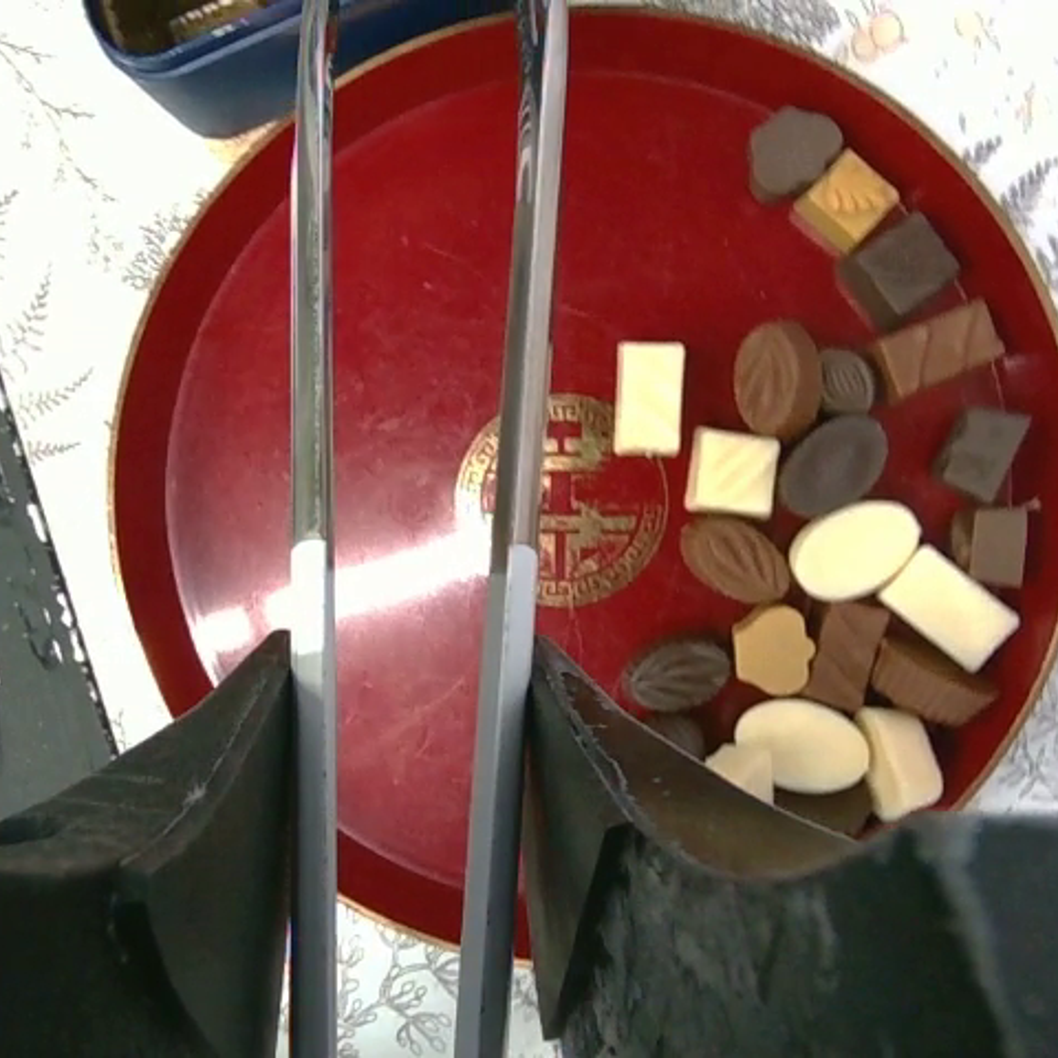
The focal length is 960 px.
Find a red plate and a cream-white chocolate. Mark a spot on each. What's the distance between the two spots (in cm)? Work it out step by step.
Red plate: at (691, 263), depth ≈ 30.8 cm
Cream-white chocolate: at (935, 596), depth ≈ 28.8 cm
Gap across the image ≈ 12.7 cm
Depth gap = 30.8 − 28.8 = 2.0 cm
Straight-line distance = √(gap across the image² + depth gap²) = √(12.7² + 2.0²) = 12.9 cm
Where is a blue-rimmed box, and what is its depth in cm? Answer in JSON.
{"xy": [223, 78], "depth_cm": 28.6}
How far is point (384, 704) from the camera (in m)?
0.336
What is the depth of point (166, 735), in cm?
10.1
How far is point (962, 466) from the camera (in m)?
0.277
